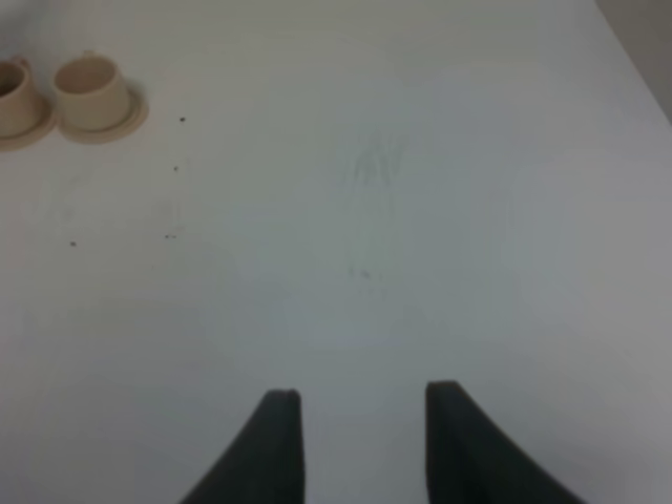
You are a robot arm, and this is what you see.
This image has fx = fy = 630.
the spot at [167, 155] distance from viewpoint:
50.5 cm
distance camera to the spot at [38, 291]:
42.3 cm
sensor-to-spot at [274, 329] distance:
39.9 cm
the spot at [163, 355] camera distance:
39.0 cm
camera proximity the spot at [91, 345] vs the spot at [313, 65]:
the spot at [91, 345]
